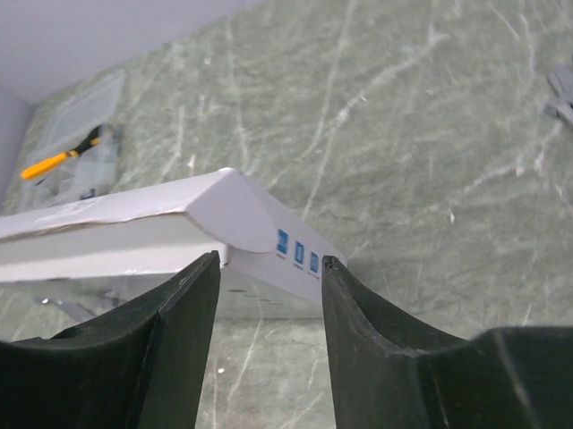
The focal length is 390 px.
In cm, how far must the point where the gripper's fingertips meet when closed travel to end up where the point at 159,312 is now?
6.6

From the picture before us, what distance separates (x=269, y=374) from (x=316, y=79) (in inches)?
14.69

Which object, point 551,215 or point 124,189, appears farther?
point 124,189

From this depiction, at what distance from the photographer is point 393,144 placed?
43.4 centimetres

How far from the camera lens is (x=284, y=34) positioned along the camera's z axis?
1.917ft

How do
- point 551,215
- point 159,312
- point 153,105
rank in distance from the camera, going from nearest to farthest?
point 159,312 < point 551,215 < point 153,105

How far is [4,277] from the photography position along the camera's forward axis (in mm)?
312

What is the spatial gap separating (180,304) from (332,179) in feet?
1.218

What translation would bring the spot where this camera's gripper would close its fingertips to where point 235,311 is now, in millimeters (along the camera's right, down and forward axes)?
(-44, 79, 237)

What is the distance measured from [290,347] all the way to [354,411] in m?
0.333

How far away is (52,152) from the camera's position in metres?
0.716

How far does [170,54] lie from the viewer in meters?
0.705

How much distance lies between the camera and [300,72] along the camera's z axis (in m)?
0.539

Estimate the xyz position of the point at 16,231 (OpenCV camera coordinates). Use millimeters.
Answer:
(-203, 13, 288)

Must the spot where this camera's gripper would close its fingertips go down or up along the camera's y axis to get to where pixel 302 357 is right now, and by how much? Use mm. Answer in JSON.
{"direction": "down", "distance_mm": 126}

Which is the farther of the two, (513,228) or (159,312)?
(513,228)

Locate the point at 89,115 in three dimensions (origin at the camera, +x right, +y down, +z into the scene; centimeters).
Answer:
(-38.5, -19.3, 74.8)

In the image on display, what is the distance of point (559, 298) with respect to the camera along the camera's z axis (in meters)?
0.314

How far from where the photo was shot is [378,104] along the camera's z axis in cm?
46.2

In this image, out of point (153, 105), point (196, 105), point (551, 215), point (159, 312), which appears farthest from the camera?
point (153, 105)

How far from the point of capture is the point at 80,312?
0.540 m

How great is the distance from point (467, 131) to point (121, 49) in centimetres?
66.5

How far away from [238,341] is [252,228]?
24.7 centimetres

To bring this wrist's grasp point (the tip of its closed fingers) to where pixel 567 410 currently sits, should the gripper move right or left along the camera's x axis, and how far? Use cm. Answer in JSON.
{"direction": "right", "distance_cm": 2.8}

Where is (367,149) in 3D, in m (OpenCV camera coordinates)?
(0.093, -0.074, 0.446)

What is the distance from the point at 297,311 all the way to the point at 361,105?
0.865 ft

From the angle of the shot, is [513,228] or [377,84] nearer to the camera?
[513,228]
